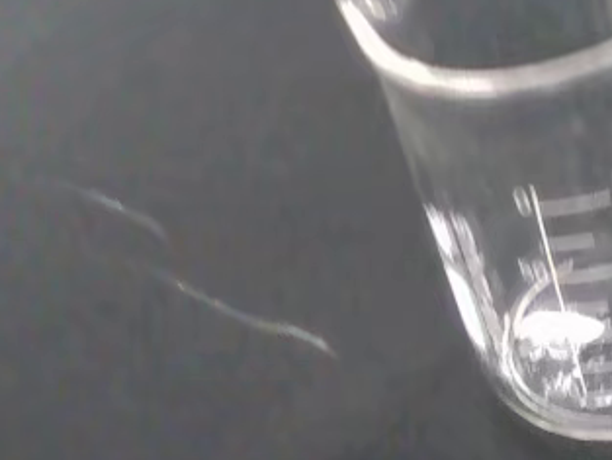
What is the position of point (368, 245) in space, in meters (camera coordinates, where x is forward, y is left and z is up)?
(0.328, -0.017, -0.004)

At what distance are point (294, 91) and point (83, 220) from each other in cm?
7.9

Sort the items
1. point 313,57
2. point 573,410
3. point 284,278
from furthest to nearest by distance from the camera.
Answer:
point 313,57, point 284,278, point 573,410

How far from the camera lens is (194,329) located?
0.328 metres

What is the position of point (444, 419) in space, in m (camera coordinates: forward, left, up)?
(0.278, -0.033, -0.045)

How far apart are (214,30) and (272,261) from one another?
0.413ft

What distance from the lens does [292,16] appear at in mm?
421

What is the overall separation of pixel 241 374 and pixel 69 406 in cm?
5.1

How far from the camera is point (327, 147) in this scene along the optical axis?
14.32 inches

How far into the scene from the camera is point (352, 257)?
1.073 ft

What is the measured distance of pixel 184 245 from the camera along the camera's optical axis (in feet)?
1.164

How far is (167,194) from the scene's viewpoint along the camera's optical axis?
1.230ft

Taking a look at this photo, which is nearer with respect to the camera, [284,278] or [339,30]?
[284,278]

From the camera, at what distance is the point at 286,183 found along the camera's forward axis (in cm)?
35.9

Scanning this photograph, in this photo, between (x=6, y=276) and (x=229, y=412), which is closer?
(x=229, y=412)

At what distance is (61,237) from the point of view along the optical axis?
37.8 centimetres

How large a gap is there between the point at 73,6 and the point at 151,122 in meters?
0.099

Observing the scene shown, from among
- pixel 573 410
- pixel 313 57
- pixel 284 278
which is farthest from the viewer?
pixel 313 57

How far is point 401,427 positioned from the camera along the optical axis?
0.281 metres

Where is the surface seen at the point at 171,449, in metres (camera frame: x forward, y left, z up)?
(0.301, 0.034, -0.056)

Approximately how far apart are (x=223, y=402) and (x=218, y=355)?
17 millimetres

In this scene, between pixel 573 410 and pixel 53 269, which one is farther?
pixel 53 269

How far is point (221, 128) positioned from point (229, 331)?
90mm
